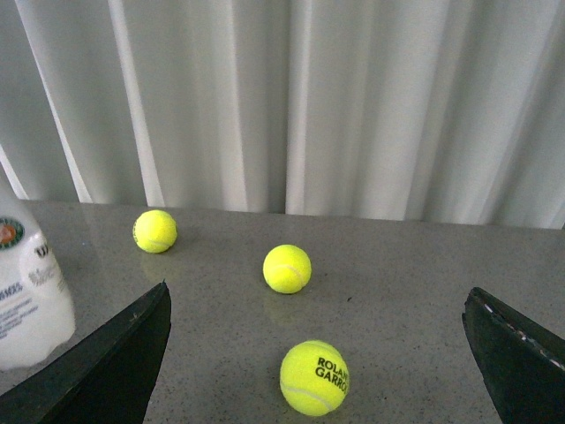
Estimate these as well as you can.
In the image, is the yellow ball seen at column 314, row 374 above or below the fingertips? below
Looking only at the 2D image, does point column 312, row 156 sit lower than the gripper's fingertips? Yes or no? no
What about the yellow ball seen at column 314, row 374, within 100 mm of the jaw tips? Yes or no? no
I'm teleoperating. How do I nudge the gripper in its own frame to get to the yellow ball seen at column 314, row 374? right by 21 mm; down by 219 mm; forward by 131 mm
